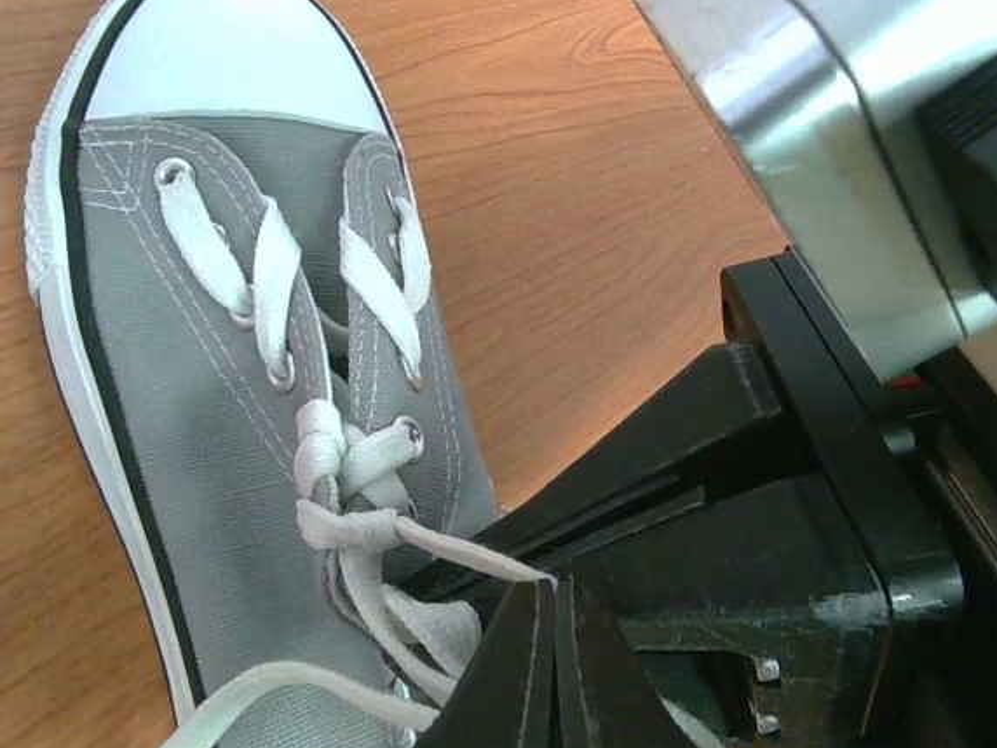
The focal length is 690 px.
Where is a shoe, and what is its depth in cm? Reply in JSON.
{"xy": [230, 264], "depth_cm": 14.4}
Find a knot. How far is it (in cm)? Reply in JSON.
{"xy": [366, 529], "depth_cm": 11.6}
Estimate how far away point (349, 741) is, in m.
0.134
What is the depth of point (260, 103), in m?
0.160
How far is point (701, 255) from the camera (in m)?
0.314
